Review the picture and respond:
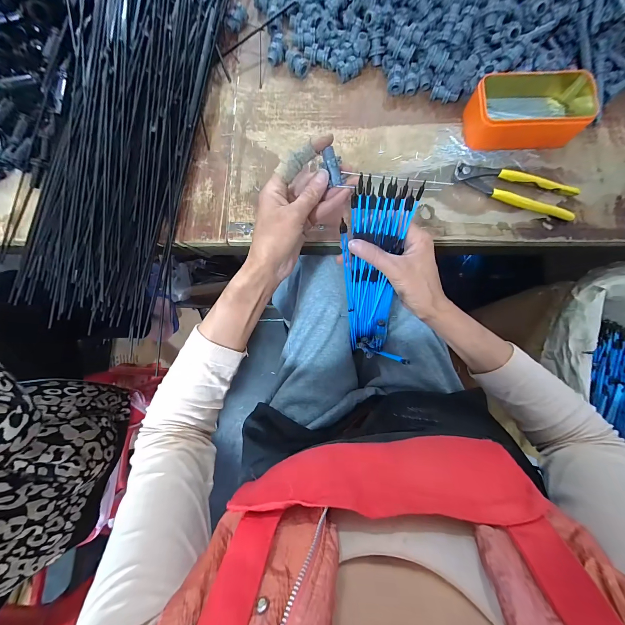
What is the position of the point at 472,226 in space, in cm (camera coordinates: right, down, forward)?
(21.6, -11.6, 37.2)

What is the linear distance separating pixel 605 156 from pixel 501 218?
6.63 inches

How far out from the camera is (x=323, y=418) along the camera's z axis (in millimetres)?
427

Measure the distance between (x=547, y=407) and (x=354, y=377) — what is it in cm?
25.0

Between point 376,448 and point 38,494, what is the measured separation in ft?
1.758

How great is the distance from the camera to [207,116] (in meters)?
0.403

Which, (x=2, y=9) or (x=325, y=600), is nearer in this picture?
(x=325, y=600)

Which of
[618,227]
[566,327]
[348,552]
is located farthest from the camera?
[566,327]

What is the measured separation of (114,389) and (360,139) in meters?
0.691

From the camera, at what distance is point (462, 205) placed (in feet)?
1.225

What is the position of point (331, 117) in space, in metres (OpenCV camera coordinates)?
(0.027, -0.284, 0.401)

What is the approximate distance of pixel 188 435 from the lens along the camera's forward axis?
1.053ft

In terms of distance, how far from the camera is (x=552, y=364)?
418mm

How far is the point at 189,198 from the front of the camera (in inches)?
15.25

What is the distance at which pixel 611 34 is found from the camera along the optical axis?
0.364 meters

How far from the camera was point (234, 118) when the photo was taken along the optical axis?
15.92 inches

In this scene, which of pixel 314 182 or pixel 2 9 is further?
pixel 2 9

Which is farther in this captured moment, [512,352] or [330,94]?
[330,94]

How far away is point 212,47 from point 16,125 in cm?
29.4

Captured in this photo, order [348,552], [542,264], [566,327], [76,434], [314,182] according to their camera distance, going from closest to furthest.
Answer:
[348,552], [314,182], [566,327], [76,434], [542,264]

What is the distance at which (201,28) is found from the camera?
37.5cm

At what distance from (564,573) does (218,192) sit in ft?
1.562

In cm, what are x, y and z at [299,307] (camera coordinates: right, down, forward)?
(-2.0, -0.8, 44.2)
